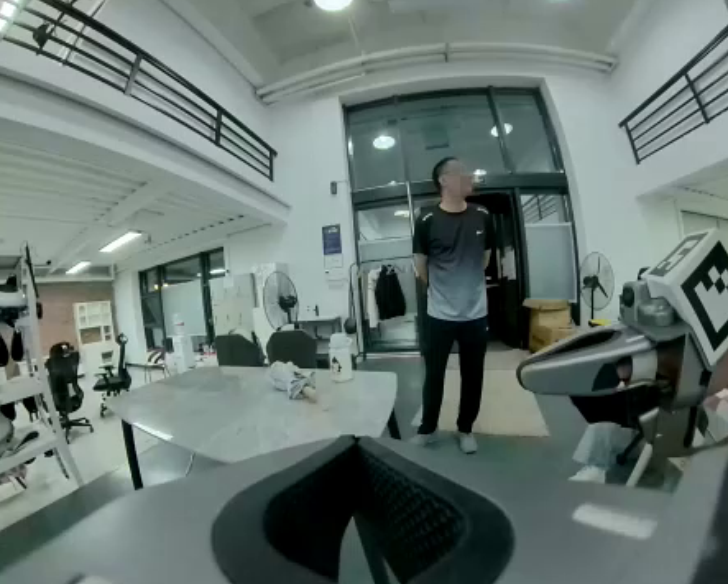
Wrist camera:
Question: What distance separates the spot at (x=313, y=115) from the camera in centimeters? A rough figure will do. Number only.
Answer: 381

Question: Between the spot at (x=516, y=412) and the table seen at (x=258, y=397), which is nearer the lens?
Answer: table seen at (x=258, y=397)

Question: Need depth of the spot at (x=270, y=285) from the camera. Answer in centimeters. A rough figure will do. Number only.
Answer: 352

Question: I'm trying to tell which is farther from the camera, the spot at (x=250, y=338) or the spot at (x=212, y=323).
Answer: spot at (x=212, y=323)

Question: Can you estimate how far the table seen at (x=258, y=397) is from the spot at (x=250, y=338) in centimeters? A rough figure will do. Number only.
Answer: 151

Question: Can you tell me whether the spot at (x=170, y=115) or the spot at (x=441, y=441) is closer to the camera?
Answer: spot at (x=441, y=441)

